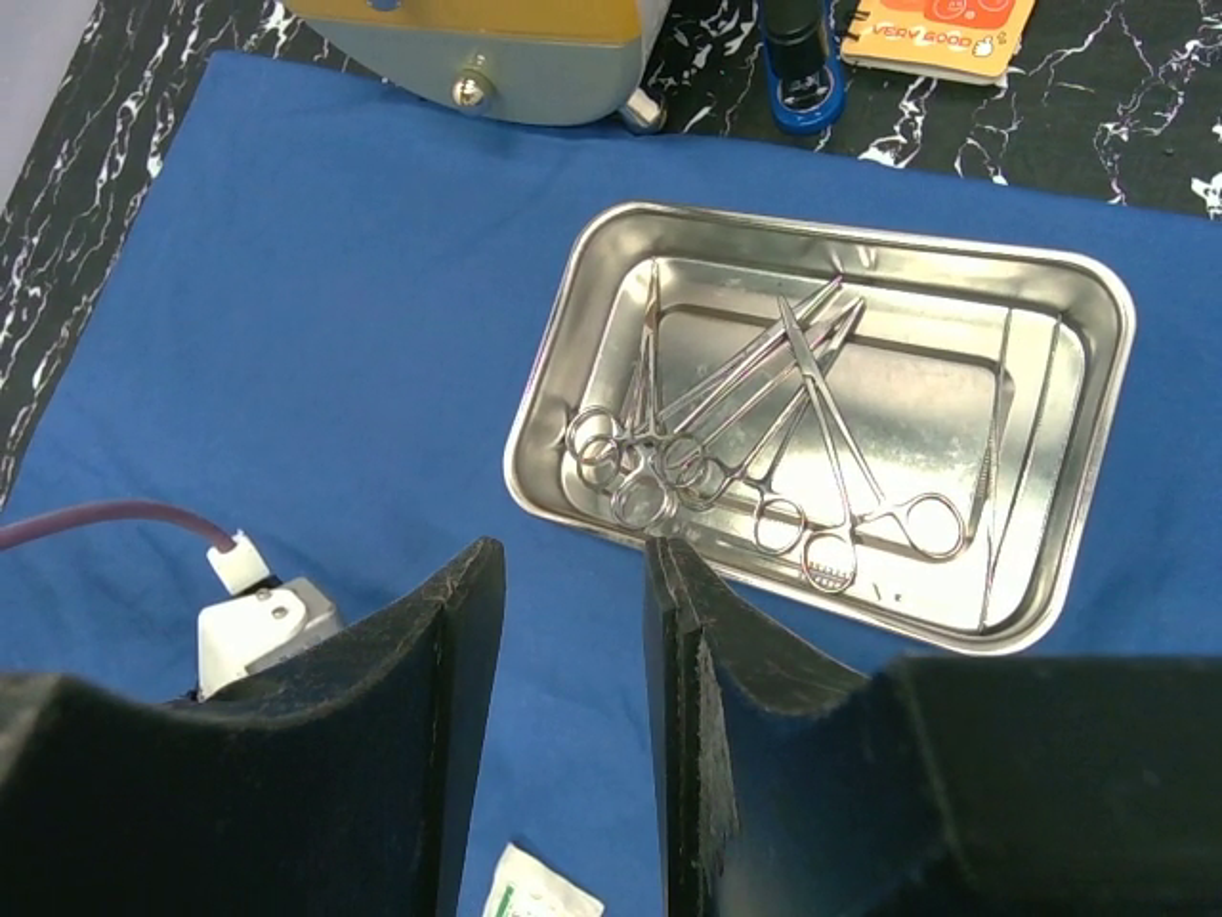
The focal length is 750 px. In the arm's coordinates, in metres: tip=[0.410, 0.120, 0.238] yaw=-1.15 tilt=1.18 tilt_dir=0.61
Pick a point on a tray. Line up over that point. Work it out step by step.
Tray: pixel (919, 371)
Going straight down, the gripper lands at: (769, 614)
Error right in the image ~ 0.074 m
Error up in the image ~ 0.106 m
Image right, in the arm's axes = (cos(yaw), sin(yaw)) = (cos(-1.15), sin(-1.15)) = (0.408, -0.913)
Image up, in the arm's axes = (-sin(yaw), cos(yaw)) = (0.913, 0.408)
Move = error right * image right + error up * image up = 0.074 * (0.408, -0.913) + 0.106 * (0.913, 0.408) = (0.127, -0.024) m
New position = tip + move = (0.410, 0.120) + (0.127, -0.024) = (0.537, 0.096) m
Distance to move = sqrt(0.127**2 + (-0.024)**2) = 0.129 m
Lined up already (within 0.02 m)? 0.129 >= 0.02, so no
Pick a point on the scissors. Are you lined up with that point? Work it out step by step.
Scissors: pixel (829, 553)
Going straight down, the gripper lands at: (769, 614)
Error right in the image ~ 0.028 m
Error up in the image ~ 0.027 m
Image right, in the arm's axes = (cos(yaw), sin(yaw)) = (cos(-1.15), sin(-1.15)) = (0.408, -0.913)
Image up, in the arm's axes = (-sin(yaw), cos(yaw)) = (0.913, 0.408)
Move = error right * image right + error up * image up = 0.028 * (0.408, -0.913) + 0.027 * (0.913, 0.408) = (0.036, -0.015) m
New position = tip + move = (0.410, 0.120) + (0.036, -0.015) = (0.446, 0.105) m
Distance to move = sqrt(0.036**2 + (-0.015)**2) = 0.039 m
Lined up (within 0.02 m)? 0.039 >= 0.02, so no
